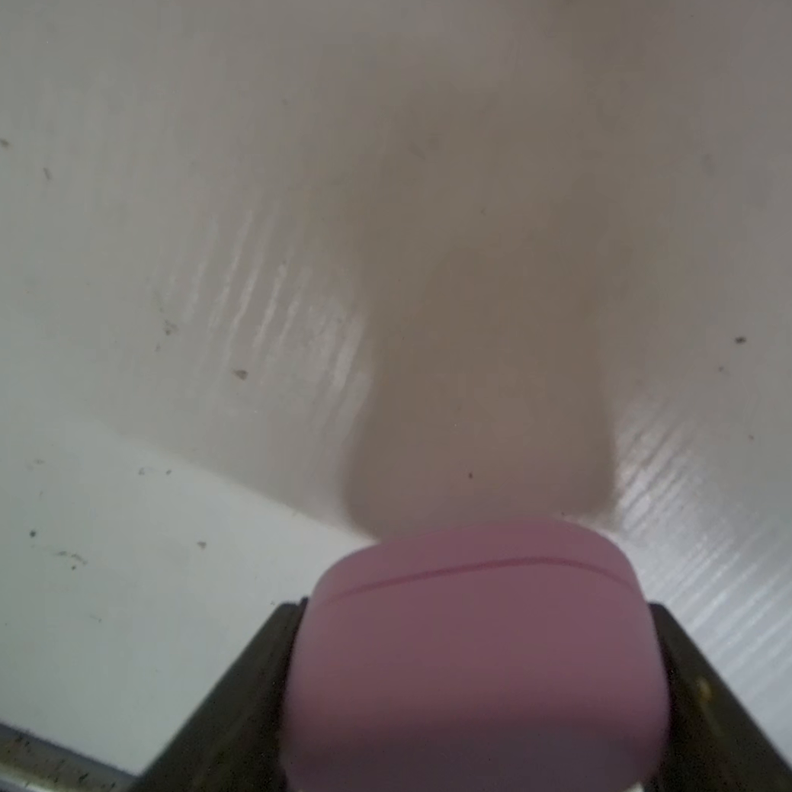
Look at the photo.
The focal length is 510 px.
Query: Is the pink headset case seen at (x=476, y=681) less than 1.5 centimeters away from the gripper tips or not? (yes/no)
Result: no
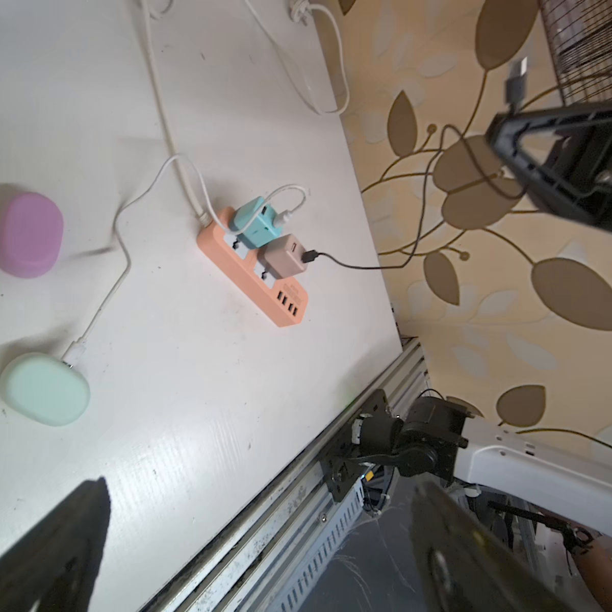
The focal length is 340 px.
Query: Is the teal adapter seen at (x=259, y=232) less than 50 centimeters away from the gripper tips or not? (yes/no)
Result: yes
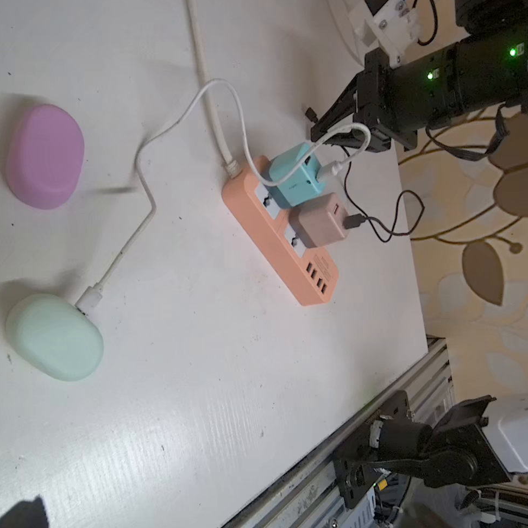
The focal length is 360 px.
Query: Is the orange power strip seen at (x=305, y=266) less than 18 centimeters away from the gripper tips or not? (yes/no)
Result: no
